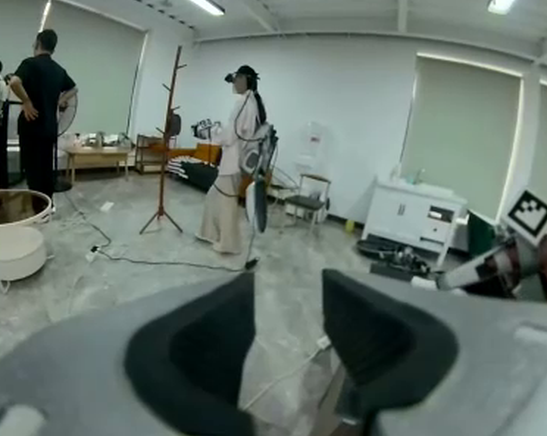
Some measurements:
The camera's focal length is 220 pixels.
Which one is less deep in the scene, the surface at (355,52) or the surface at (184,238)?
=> The surface at (184,238)
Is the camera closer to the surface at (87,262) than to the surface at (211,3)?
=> Yes
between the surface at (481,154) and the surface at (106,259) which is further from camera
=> The surface at (481,154)
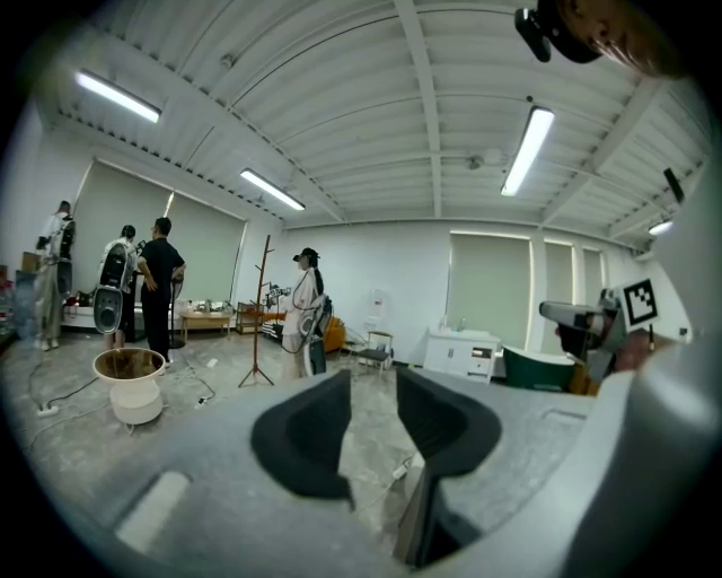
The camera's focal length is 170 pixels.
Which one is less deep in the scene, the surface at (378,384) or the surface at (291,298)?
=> The surface at (291,298)
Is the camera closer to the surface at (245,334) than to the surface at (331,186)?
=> No
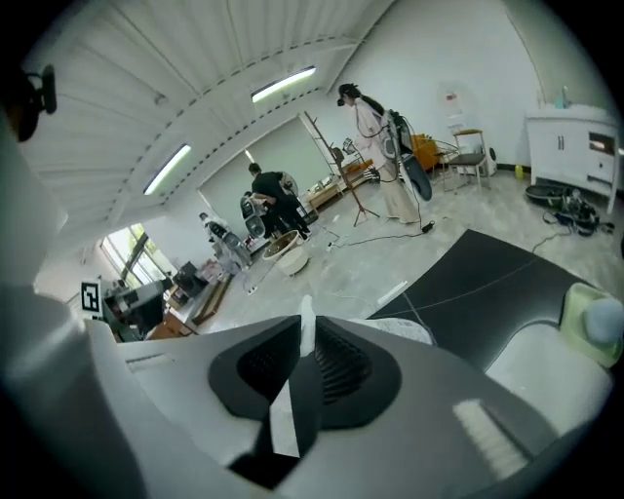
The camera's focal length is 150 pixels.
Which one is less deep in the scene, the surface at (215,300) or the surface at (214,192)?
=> The surface at (215,300)
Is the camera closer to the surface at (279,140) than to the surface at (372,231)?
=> No
